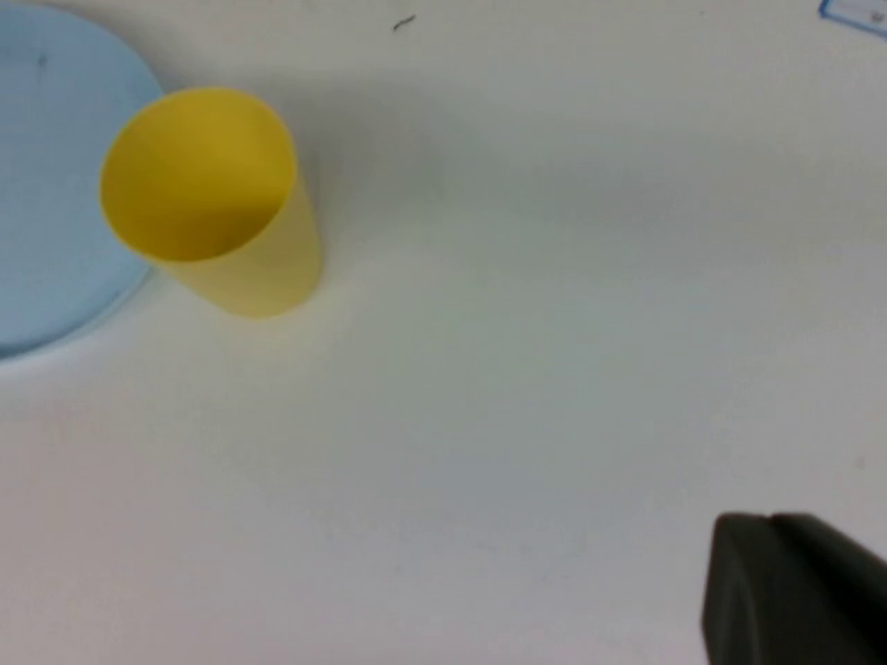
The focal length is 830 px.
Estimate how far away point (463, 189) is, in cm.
40.5
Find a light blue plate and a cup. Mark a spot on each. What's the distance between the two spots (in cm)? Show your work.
Light blue plate: at (72, 82), depth ~ 44.1 cm
Cup: at (204, 197), depth ~ 37.7 cm
Gap in the image plane ~ 11.1 cm
Depth gap = 44.1 - 37.7 = 6.4 cm
Distance = sqrt(gap in the image plane**2 + depth gap**2) = sqrt(11.1**2 + 6.4**2) = 12.8 cm
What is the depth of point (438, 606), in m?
0.349
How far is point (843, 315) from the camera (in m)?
0.369
